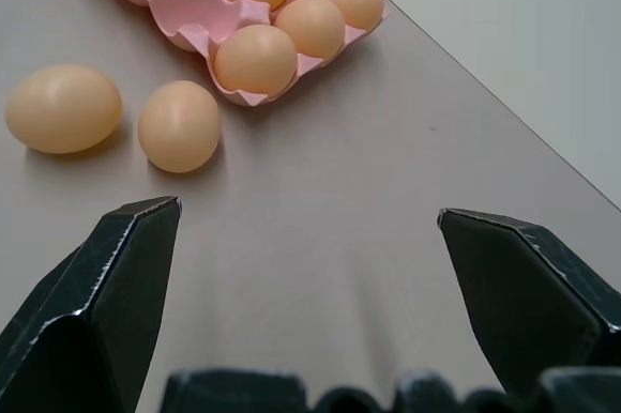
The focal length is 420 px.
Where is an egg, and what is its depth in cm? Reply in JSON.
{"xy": [65, 107], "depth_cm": 18.5}
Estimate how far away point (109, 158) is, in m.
0.211
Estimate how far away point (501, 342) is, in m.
0.079
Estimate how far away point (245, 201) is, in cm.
21.5
